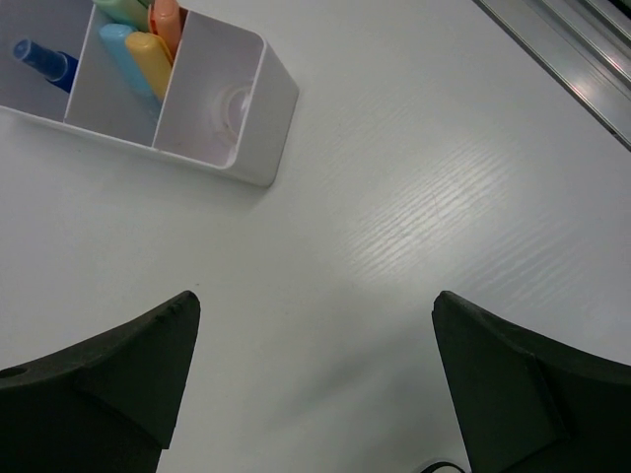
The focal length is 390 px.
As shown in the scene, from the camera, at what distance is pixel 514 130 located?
271 mm

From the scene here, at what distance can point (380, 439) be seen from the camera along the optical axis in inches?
11.24

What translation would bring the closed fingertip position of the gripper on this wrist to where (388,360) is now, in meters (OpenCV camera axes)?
(0.053, 0.066, 0.138)

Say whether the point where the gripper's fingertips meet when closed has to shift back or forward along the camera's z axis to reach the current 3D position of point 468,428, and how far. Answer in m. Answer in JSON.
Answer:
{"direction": "back", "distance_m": 0.035}

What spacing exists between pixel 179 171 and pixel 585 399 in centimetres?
33.7

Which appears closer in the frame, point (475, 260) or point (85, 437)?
point (85, 437)

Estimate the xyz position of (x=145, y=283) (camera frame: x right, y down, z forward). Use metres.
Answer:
(-0.157, 0.040, 0.347)

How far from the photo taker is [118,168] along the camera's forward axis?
361 mm

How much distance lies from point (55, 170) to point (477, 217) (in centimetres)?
39.4

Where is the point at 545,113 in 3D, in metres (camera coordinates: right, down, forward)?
(0.156, -0.087, 0.266)

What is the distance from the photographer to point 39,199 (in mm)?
386

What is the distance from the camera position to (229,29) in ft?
0.82

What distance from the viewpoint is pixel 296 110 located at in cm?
31.6

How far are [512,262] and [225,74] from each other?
250mm

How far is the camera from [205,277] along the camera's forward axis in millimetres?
331

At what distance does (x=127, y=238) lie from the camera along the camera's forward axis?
355 millimetres

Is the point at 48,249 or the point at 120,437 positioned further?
the point at 48,249

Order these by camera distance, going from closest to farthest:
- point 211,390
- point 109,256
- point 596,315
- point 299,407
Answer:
point 596,315 → point 299,407 → point 211,390 → point 109,256

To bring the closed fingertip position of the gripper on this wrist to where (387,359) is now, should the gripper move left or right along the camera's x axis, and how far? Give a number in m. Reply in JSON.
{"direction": "right", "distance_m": 0.052}

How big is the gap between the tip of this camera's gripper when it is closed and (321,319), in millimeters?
158

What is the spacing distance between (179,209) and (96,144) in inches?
4.58

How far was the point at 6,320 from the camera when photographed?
0.39 meters

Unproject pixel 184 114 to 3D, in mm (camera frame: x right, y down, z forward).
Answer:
(-92, -84, 261)

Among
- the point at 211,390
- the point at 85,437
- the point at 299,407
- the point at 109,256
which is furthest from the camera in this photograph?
the point at 109,256

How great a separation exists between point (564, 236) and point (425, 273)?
0.311 feet

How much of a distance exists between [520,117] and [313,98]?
15.5 cm

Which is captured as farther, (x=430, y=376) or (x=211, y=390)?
(x=211, y=390)
